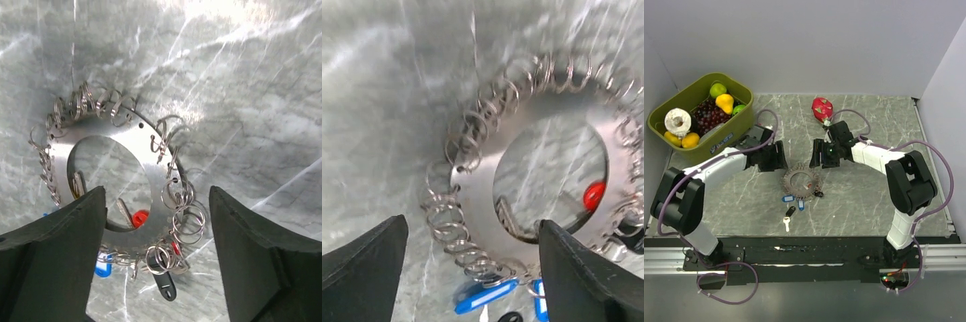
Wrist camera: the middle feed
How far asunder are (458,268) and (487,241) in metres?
0.026

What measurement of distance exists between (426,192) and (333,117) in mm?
64

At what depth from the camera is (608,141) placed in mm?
248

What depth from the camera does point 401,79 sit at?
0.187m

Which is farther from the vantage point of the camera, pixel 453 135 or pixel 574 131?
pixel 574 131

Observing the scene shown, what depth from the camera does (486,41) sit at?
0.644ft

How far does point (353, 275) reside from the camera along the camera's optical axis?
0.298 ft

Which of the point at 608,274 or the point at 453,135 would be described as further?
the point at 453,135

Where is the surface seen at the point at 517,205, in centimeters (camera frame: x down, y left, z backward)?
(3.0, -2.2, -23.8)

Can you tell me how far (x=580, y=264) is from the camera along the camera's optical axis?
93mm

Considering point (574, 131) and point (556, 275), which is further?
point (574, 131)

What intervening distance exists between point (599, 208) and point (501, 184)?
82mm

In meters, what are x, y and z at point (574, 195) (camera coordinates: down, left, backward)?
(0.024, -0.064, -0.252)

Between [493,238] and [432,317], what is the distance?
2.75 inches

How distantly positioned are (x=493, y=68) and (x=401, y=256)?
0.113m

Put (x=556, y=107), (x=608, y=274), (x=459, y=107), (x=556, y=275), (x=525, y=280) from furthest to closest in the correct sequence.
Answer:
(x=525, y=280) → (x=556, y=107) → (x=459, y=107) → (x=556, y=275) → (x=608, y=274)

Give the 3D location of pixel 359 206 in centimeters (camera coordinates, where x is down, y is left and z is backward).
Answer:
(2.5, 6.8, -19.9)

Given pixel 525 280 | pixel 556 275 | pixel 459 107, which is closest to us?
pixel 556 275

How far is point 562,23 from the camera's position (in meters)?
0.209

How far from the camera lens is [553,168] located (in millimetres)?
238

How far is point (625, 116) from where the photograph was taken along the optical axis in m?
0.247

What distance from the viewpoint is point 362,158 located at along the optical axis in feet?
0.628

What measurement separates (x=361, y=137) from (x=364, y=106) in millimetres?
16
